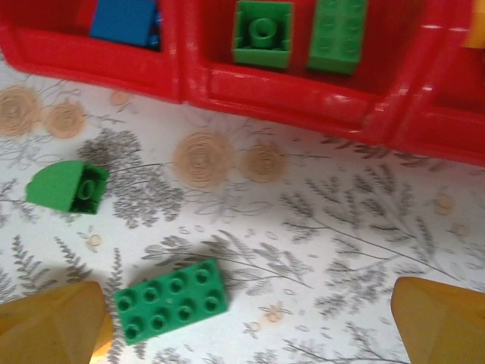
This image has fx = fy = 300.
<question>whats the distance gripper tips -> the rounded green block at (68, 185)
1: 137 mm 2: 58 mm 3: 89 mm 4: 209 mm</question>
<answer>1</answer>
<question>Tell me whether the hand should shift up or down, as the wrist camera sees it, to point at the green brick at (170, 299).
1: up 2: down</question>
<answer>2</answer>
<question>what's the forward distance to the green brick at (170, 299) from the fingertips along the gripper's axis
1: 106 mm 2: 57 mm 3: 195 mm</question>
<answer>2</answer>
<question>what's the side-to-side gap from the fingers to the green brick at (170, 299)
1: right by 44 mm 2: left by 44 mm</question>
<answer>2</answer>
